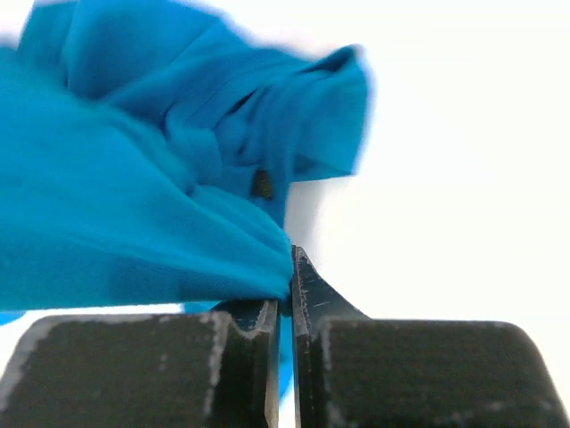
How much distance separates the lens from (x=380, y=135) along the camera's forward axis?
21.6cm

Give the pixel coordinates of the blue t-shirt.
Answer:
(134, 205)

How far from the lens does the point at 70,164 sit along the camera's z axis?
161 millimetres

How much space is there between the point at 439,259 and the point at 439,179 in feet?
0.16

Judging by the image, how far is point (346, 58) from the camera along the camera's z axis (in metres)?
0.21

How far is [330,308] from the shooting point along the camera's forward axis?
3.30 inches

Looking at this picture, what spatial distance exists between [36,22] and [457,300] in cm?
34.8

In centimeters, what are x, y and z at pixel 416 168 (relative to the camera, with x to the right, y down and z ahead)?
(7.8, -3.0, 21.3)

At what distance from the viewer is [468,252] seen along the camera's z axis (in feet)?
0.69

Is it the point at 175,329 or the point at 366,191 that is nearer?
the point at 175,329

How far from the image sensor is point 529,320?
0.20 m

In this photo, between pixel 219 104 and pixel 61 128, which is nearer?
pixel 61 128

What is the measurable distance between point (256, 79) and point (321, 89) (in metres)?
0.04

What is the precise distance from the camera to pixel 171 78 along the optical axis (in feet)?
0.67

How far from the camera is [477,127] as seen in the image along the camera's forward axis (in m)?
0.20

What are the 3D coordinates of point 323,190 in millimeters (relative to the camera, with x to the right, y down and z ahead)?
(22, -17, 225)

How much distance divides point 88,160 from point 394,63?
0.588 ft

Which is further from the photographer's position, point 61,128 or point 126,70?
point 126,70
